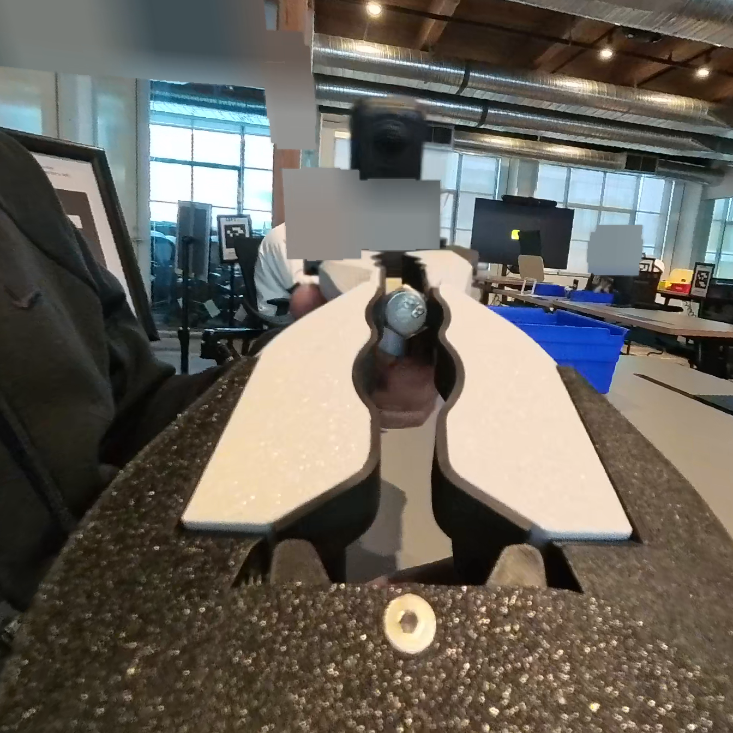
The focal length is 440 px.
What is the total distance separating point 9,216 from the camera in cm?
26.1

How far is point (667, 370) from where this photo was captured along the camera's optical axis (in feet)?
2.671

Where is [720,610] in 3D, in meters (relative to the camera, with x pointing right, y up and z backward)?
(0.043, -0.029, -0.054)

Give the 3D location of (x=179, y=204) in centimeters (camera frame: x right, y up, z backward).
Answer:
(-75.1, 67.3, -179.5)

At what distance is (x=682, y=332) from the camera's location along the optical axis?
2.108 meters

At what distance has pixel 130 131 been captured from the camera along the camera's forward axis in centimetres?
358.5

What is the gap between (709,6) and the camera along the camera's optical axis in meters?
2.272

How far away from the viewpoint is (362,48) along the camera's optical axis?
4.089 metres

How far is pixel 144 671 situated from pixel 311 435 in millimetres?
36

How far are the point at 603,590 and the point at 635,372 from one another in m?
0.874

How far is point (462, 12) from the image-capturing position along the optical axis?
12.605ft

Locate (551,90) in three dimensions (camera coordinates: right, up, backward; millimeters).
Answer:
(2061, 3080, -4364)

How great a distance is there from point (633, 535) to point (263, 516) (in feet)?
0.171

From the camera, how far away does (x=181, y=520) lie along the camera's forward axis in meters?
0.068

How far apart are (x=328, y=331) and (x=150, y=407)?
0.310 metres

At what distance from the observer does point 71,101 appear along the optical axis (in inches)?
104.00

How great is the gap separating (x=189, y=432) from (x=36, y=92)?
3362mm

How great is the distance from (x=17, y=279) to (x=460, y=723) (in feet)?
0.887
